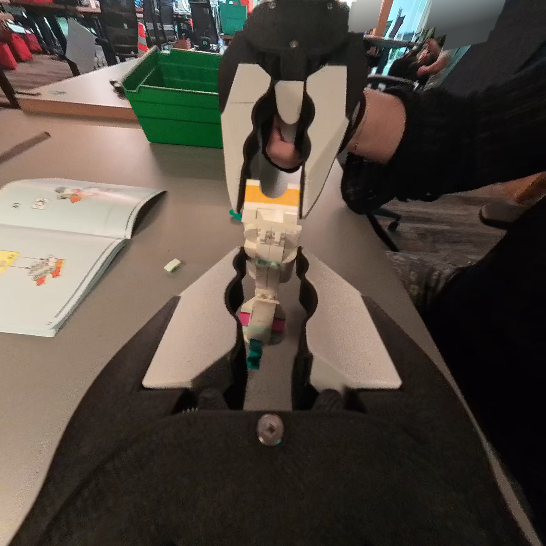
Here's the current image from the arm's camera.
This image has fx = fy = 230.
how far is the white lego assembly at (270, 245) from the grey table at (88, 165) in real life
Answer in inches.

around 17.4 inches

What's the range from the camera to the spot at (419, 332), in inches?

around 8.8 inches

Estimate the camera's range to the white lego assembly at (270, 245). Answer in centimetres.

around 12.9 centimetres

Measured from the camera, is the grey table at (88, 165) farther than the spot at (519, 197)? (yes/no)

no

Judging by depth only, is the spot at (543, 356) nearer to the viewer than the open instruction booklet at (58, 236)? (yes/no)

yes

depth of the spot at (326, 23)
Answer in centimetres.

around 15.1 centimetres

